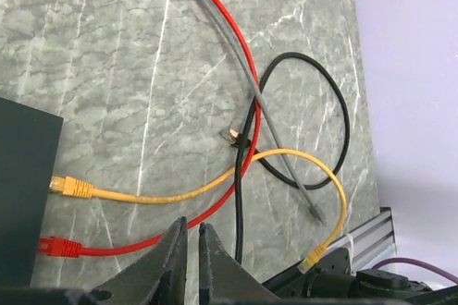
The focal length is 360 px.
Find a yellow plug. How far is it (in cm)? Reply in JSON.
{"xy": [73, 187], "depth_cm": 26.0}
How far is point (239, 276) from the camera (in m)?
0.089
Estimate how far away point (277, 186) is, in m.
0.447
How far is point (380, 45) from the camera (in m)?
0.624
